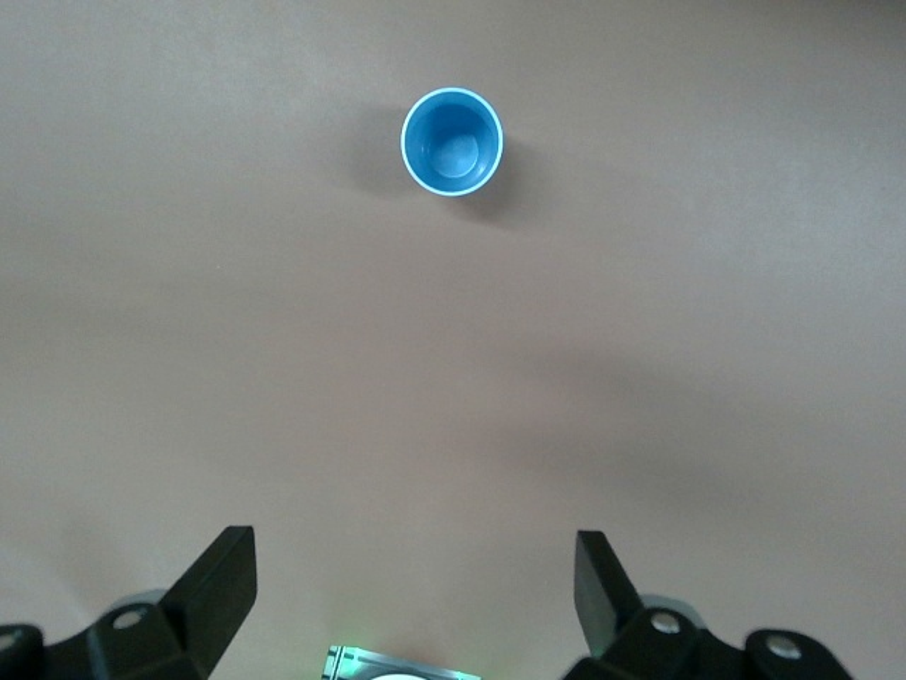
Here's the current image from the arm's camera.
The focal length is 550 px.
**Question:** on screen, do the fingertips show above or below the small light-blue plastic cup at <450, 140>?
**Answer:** below

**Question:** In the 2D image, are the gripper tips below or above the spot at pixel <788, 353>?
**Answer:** below

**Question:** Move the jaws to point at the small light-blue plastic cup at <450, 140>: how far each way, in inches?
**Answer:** 0.4 in to the right / 8.1 in up

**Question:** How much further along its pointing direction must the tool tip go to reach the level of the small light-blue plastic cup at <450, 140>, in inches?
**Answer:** approximately 14.7 in

